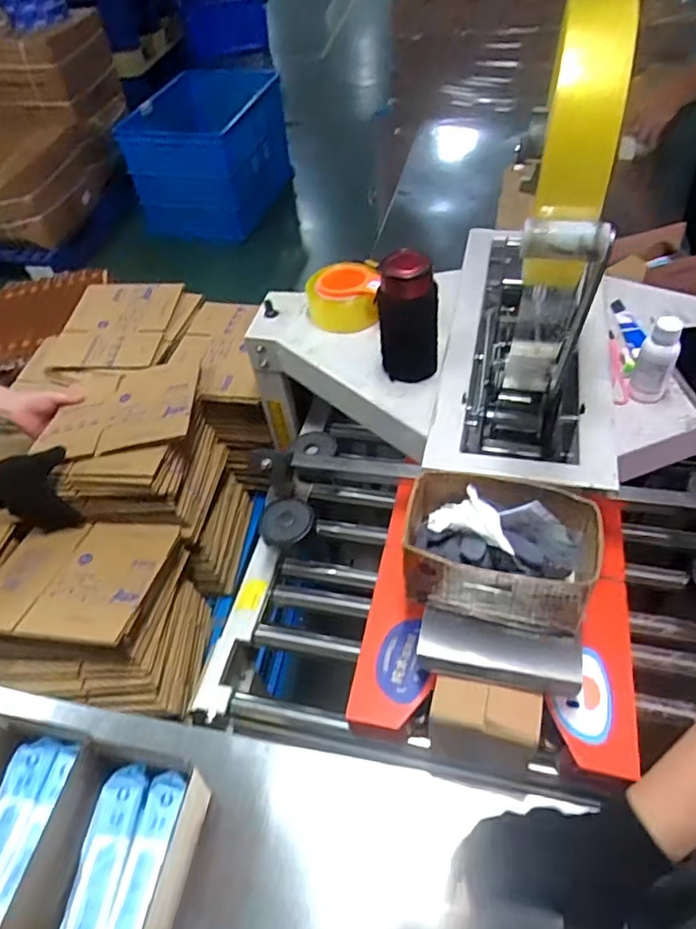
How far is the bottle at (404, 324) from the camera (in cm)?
75.5
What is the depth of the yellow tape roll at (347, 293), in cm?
89.2
